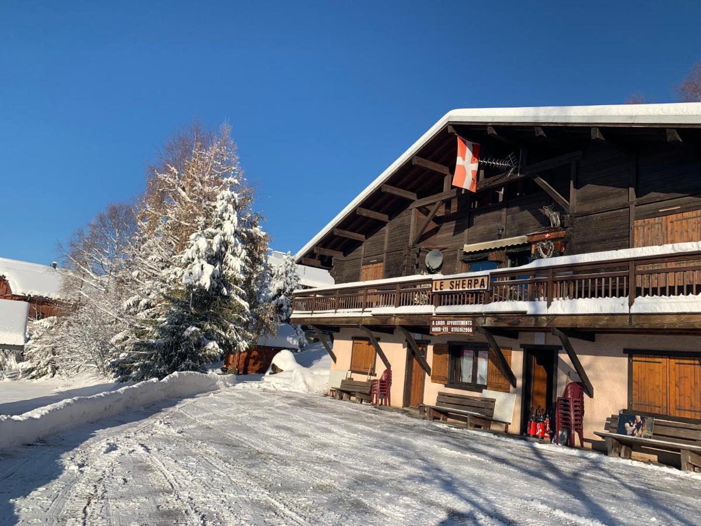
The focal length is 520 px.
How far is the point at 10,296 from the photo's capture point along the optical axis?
46.6m

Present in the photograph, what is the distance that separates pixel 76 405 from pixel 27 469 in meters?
3.36

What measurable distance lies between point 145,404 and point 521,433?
9657 millimetres

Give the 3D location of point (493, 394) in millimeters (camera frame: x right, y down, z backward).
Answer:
(3896, 3579, -14047)

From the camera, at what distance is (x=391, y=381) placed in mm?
18141

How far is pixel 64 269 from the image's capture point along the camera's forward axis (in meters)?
35.5

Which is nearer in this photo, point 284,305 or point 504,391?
point 504,391

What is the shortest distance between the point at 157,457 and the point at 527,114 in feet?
37.7

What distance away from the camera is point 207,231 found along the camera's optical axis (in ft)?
78.0

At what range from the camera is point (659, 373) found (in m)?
10.5

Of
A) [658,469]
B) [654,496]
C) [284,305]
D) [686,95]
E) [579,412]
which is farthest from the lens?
[284,305]

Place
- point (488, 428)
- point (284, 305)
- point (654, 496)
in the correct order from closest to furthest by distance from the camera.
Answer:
point (654, 496), point (488, 428), point (284, 305)

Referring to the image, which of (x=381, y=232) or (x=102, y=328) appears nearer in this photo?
(x=381, y=232)

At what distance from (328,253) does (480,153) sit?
9.20m

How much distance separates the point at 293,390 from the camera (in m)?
21.6

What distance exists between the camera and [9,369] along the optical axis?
1513 inches

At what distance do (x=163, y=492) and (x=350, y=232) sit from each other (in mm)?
17235

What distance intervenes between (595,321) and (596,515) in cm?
528

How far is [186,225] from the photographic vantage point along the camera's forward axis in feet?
87.5

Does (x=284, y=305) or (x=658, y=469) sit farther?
(x=284, y=305)

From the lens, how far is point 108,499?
5.13 m

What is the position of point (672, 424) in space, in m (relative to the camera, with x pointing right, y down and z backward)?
(6.19, 3.09, -9.93)

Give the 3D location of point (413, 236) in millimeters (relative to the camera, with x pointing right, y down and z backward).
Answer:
(2306, -946, -18812)
